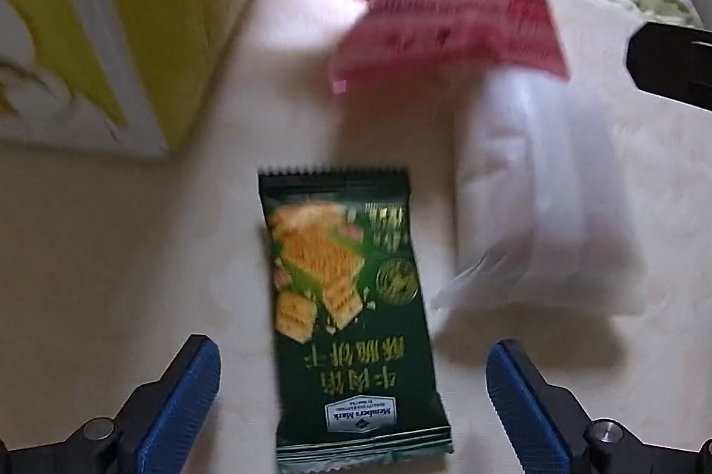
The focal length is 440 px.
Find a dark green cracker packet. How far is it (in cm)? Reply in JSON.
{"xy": [360, 398], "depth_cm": 12.6}
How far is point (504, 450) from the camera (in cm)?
12.9
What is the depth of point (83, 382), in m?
0.12
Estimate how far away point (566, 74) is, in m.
0.16
